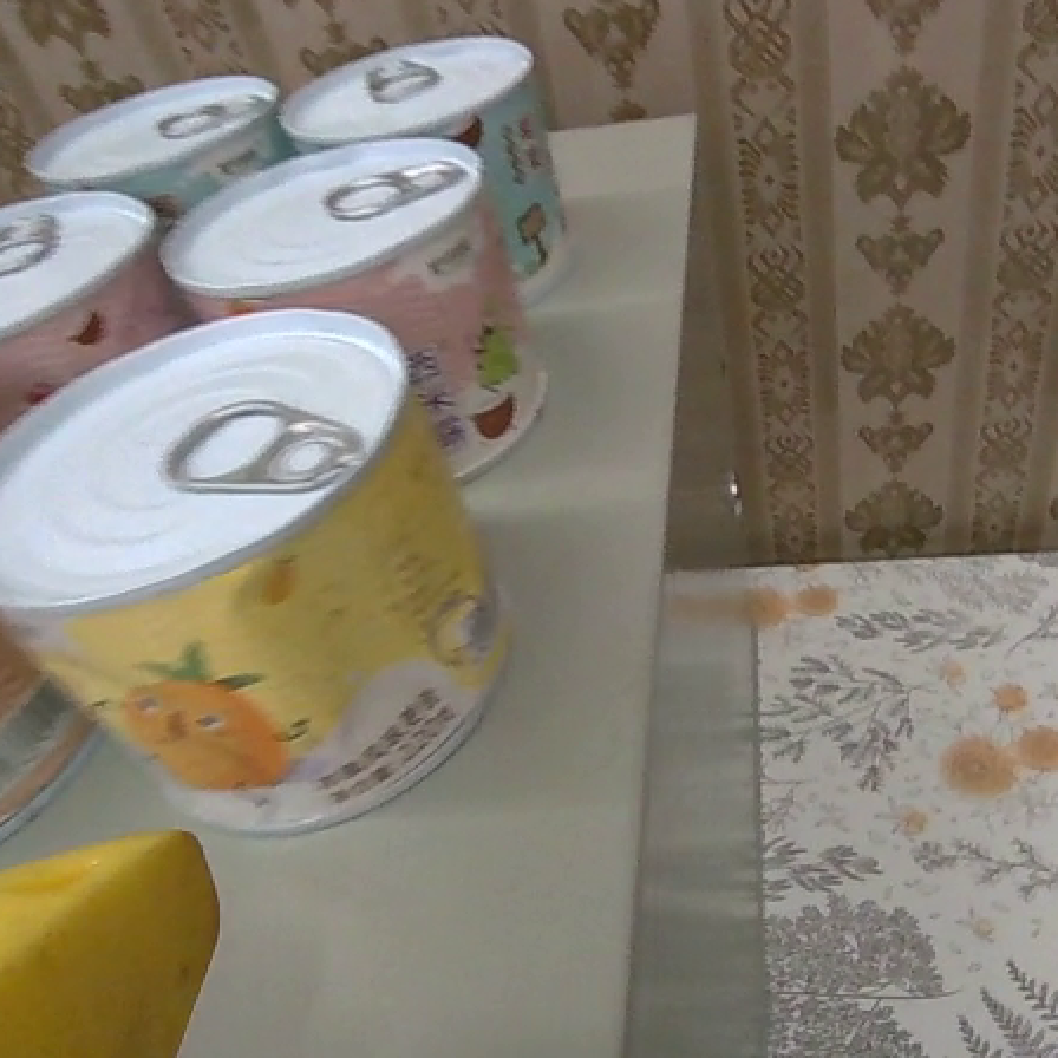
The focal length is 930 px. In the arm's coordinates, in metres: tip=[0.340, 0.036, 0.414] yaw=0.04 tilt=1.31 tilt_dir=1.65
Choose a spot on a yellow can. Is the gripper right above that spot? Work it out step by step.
Yellow can: pixel (242, 567)
Where the gripper would land: (728, 1055)
Offset right in the image: about -0.057 m
Offset up in the image: about 0.044 m
Image right, in the arm's axes = (cos(yaw), sin(yaw)) = (cos(0.04), sin(0.04)) = (0.999, 0.040)
Image up, in the arm's axes = (-sin(yaw), cos(yaw)) = (-0.040, 0.999)
Move = offset right * image right + offset up * image up = -0.057 * (0.999, 0.040) + 0.044 * (-0.040, 0.999) = (-0.059, 0.042) m
New position = tip + move = (0.340, 0.036) + (-0.059, 0.042) = (0.281, 0.078) m
Length of the move = sqrt((-0.059)^2 + 0.042^2) = 0.072 m
Lined up (within 0.02 m)? 0.072 >= 0.02, so no
